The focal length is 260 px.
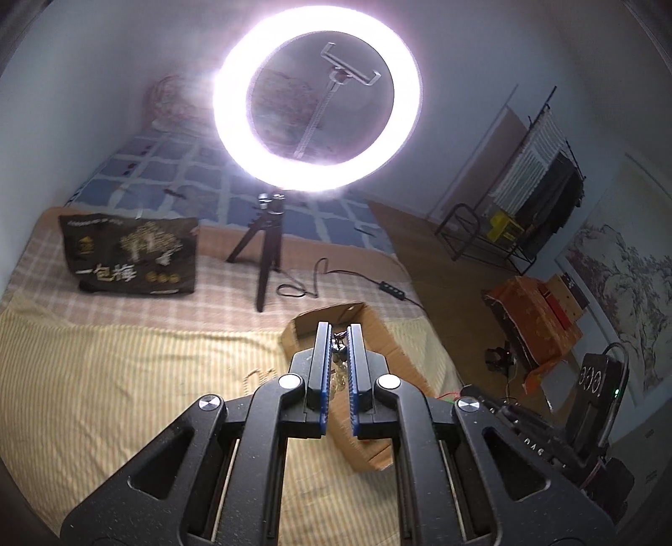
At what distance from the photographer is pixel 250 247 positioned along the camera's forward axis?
54.1 cm

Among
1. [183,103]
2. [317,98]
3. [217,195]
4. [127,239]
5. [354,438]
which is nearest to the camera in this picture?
[127,239]

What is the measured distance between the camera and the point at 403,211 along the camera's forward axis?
7.068ft

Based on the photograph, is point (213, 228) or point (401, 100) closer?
point (401, 100)

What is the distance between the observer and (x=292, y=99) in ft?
2.832

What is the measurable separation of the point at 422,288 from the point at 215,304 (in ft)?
3.979

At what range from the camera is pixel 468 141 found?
1.751 metres

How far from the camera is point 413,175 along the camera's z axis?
1.917 metres

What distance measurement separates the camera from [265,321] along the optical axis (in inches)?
16.89

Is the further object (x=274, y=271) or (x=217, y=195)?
(x=217, y=195)

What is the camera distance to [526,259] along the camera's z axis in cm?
240.4

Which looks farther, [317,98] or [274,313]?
[317,98]

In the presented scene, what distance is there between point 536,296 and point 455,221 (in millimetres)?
1156

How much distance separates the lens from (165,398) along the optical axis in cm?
25.5

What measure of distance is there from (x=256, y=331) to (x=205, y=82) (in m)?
0.931

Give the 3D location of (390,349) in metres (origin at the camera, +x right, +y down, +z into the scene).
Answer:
(0.096, 0.150, 0.439)

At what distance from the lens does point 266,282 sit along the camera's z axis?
435 millimetres

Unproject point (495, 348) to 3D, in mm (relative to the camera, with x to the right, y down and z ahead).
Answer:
(960, 502, 1296)

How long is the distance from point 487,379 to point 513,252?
6.909ft

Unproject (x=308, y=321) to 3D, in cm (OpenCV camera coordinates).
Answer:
(-4.6, 9.1, 41.3)

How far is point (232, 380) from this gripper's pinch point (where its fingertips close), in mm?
277

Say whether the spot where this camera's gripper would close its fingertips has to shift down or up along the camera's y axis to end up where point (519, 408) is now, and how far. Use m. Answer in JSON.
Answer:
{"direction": "down", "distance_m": 0.113}

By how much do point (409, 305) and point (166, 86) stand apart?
44.73 inches

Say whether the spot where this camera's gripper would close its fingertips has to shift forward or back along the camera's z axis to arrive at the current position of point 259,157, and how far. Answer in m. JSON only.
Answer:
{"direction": "forward", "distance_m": 0.167}

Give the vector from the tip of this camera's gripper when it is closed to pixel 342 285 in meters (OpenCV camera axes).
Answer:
(0.013, 0.010, 0.453)

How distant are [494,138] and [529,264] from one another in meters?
1.703

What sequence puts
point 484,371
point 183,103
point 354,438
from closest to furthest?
point 354,438
point 183,103
point 484,371
